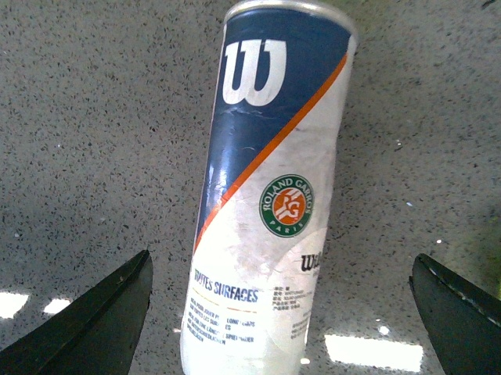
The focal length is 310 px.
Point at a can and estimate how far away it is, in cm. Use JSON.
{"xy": [287, 52], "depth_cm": 13.5}
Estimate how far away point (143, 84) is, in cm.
21.6
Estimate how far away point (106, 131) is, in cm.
22.0
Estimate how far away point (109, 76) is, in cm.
21.8
